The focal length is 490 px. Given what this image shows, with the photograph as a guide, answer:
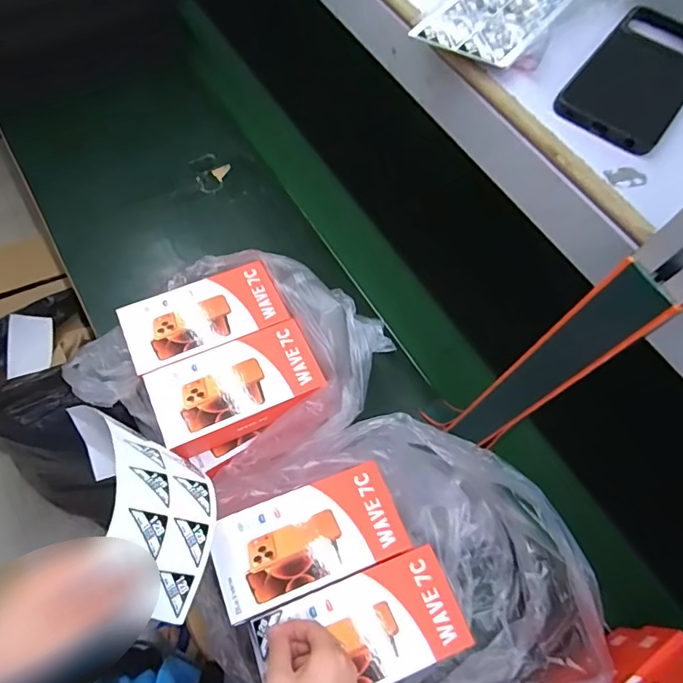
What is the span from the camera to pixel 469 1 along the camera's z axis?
1.438 feet

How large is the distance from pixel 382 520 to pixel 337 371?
161mm

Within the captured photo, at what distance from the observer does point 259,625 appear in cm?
42.0

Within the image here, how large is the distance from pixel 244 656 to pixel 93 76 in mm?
1006

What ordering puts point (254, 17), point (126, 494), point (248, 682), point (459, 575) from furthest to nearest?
point (254, 17) > point (459, 575) > point (248, 682) > point (126, 494)

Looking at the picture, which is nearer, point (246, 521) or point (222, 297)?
point (246, 521)

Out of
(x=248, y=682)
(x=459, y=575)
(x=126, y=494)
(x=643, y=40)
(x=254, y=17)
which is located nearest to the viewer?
(x=126, y=494)

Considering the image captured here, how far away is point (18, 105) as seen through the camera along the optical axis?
2.949 feet

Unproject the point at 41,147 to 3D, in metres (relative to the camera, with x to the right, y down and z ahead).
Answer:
(-0.617, -0.397, 0.972)

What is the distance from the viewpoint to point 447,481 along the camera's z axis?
597 mm

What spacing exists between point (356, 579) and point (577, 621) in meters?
0.252

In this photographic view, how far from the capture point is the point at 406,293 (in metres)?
0.880

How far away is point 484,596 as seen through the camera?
0.612m

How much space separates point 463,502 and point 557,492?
0.750 feet

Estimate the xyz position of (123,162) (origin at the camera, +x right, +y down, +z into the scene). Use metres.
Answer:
(-0.481, -0.391, 1.050)

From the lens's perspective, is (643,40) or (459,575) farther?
(459,575)

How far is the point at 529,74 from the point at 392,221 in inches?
21.77

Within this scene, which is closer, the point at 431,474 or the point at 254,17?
the point at 431,474

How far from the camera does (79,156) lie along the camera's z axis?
101.5cm

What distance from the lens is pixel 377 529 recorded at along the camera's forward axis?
1.548 ft

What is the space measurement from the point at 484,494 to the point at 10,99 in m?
1.056

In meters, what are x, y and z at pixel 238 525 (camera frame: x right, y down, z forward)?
(-0.100, 0.178, 0.457)

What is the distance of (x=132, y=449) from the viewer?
0.384 metres
